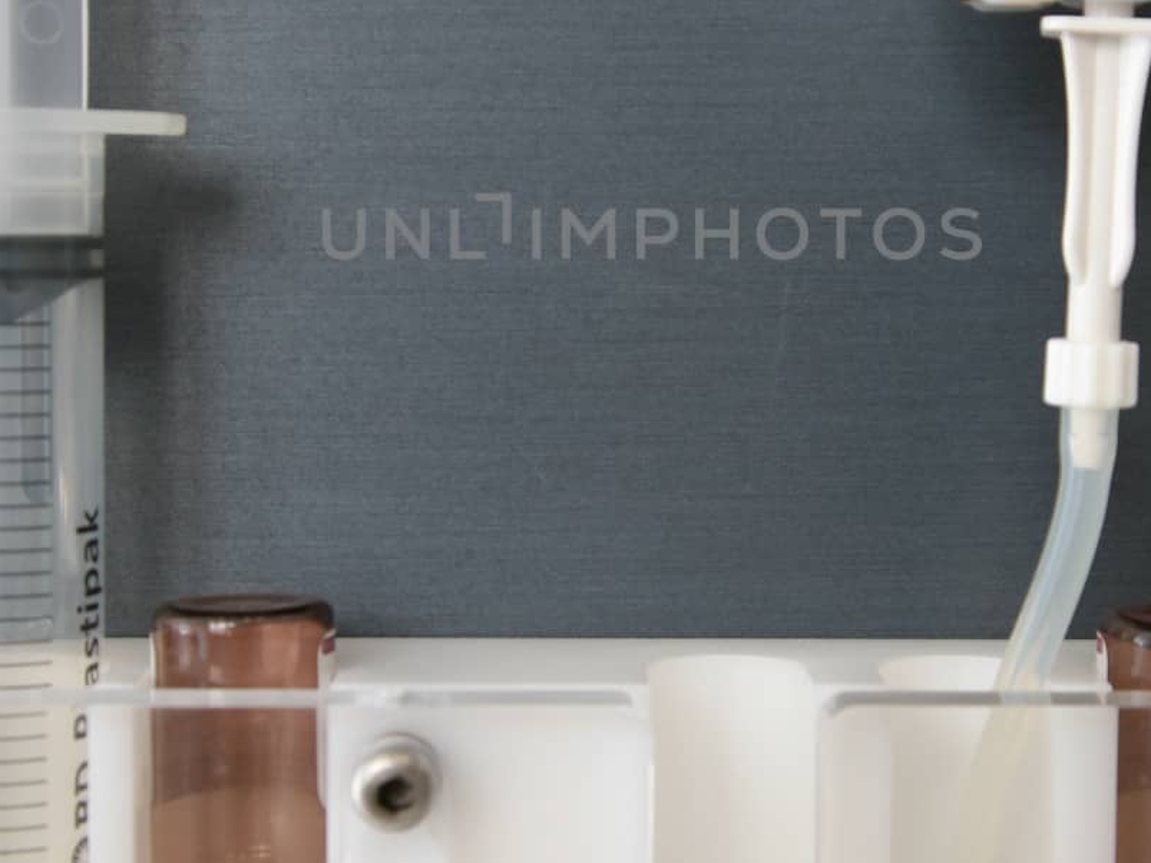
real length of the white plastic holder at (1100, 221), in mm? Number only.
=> 53
